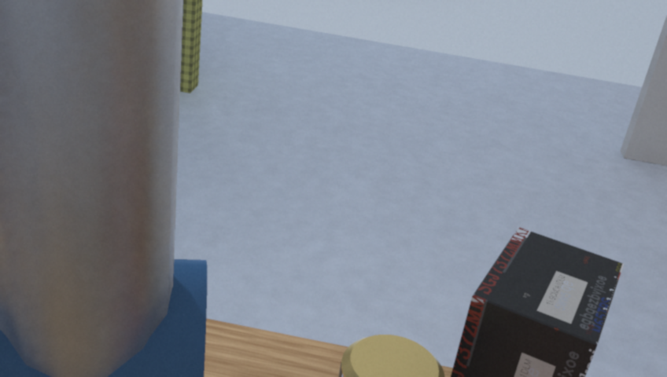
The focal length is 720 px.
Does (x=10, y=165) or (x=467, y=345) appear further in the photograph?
(x=467, y=345)

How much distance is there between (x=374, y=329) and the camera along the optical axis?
6.786 feet

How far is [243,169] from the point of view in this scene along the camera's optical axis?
113.08 inches

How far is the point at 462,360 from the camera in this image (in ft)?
1.33

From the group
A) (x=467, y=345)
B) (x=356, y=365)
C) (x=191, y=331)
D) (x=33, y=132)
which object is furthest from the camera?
(x=467, y=345)

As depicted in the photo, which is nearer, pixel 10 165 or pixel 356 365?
pixel 10 165

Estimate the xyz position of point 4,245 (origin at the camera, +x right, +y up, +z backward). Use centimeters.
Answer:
(-10.9, -1.9, -23.8)

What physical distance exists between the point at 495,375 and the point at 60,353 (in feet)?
0.77

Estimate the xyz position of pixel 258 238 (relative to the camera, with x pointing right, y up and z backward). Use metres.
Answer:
(-0.252, -0.167, -2.424)

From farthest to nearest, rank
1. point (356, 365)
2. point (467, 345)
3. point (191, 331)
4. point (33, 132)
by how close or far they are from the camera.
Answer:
point (467, 345)
point (356, 365)
point (191, 331)
point (33, 132)

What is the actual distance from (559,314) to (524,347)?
1.01 inches

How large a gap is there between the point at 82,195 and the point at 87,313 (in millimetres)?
54

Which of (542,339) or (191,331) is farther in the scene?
(542,339)

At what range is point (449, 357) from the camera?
200.1 cm

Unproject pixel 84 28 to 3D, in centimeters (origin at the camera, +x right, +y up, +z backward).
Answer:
(-6.5, 4.2, -19.0)

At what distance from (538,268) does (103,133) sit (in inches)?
11.34

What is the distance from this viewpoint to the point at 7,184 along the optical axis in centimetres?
22.1

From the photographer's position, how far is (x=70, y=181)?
0.22m

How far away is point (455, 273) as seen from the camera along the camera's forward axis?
2392 millimetres

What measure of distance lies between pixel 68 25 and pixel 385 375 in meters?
0.23

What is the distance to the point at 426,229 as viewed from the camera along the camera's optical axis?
8.638 ft

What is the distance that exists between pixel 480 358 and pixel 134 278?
0.715 ft

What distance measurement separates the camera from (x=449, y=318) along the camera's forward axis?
7.102ft
